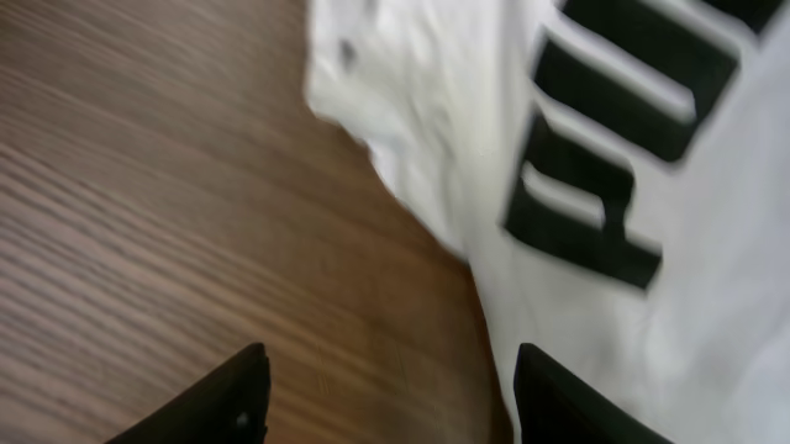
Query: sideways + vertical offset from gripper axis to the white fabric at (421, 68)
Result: 0.011 meters right; 0.058 meters up
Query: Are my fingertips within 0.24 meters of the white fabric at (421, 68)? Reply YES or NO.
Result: YES
